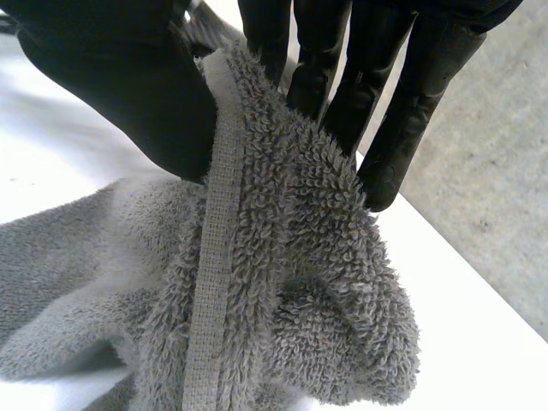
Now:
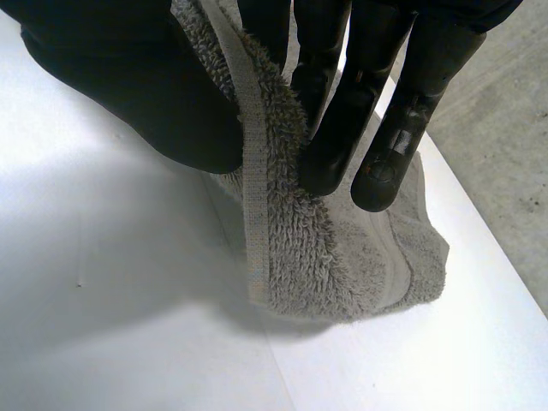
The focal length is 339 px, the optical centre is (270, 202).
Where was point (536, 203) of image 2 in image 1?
[485, 224]
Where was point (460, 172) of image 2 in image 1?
[422, 209]
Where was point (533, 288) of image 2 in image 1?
[504, 294]
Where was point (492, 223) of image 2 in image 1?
[458, 246]
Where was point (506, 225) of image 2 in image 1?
[469, 246]
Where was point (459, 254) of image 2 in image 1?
[429, 281]
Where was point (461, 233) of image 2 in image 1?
[430, 262]
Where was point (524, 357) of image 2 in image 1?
[499, 355]
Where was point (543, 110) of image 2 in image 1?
[468, 152]
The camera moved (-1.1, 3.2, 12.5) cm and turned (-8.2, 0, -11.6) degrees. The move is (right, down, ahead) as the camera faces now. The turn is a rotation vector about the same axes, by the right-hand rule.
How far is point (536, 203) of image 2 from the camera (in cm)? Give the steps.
Match in image 1: (485, 224)
Lens distortion: small
With the camera's turn undone = (485, 224) rotated by (8.2, 0, 11.6) degrees = (479, 218)
Shift in x = 479 - 536 = -57 px
Pixels from centre = 479 - 270 = 209 px
Depth = (focal length * move right - pixels from centre * move ahead) / shift = (339 * (-1.1) - 209 * 12.5) / (-57) = (-372.9 - 2612.5) / (-57) = -2985.4 / (-57) = 52.4 cm
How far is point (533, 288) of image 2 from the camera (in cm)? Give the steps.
Match in image 1: (504, 294)
Lens distortion: small
With the camera's turn undone = (504, 294) rotated by (8.2, 0, 11.6) degrees = (478, 287)
Shift in x = 478 - 533 = -55 px
Pixels from centre = 478 - 270 = 208 px
Depth = (focal length * move right - pixels from centre * move ahead) / shift = (339 * (-1.1) - 208 * 12.5) / (-55) = (-372.9 - 2600) / (-55) = -2972.9 / (-55) = 54.1 cm
